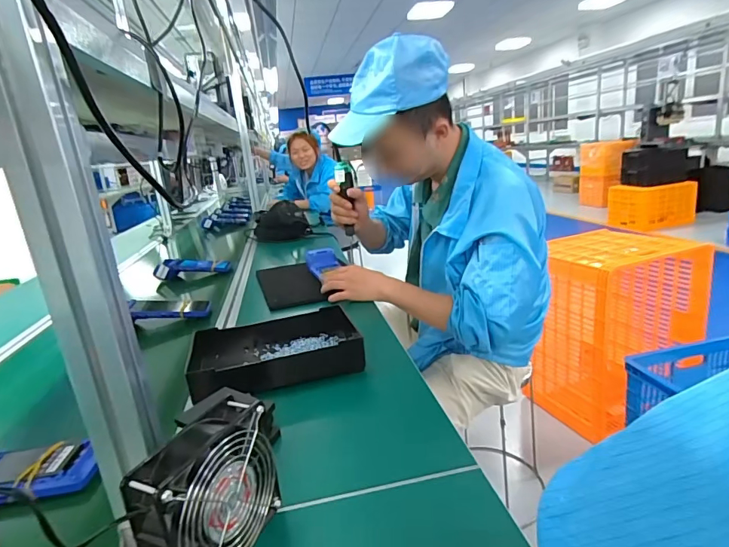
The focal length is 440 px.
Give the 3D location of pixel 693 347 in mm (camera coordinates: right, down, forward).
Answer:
(950, 214, 1274)

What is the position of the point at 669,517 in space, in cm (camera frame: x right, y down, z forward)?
(13.6, 10.9, 19.6)

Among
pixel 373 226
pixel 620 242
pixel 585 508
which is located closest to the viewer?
pixel 585 508

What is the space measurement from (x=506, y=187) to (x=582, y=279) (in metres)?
0.64

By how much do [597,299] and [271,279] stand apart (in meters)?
0.95

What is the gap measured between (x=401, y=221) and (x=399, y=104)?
43.7 centimetres

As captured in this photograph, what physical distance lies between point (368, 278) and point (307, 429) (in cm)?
45.2

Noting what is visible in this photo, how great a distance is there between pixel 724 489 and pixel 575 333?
1384 millimetres

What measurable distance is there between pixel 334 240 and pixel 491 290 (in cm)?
88.8

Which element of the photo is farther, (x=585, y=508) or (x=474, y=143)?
(x=474, y=143)

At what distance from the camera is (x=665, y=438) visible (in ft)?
0.72

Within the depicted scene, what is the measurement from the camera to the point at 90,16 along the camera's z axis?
172.7 cm

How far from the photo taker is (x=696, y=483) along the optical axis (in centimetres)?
19.3

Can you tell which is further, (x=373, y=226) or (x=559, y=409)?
(x=559, y=409)

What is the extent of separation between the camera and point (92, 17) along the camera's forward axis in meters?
1.75

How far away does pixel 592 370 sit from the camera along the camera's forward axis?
1409 millimetres

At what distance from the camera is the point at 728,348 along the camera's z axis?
1259mm

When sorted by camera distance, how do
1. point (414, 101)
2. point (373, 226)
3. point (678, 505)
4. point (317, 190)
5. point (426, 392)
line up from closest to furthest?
1. point (678, 505)
2. point (426, 392)
3. point (414, 101)
4. point (373, 226)
5. point (317, 190)

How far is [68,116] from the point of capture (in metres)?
0.32

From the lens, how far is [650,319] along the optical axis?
62.90 inches

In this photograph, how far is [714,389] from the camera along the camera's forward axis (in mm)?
212

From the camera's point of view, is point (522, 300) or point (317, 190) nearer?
point (522, 300)

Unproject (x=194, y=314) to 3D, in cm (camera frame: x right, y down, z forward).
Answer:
(-36.6, 8.8, 94.5)
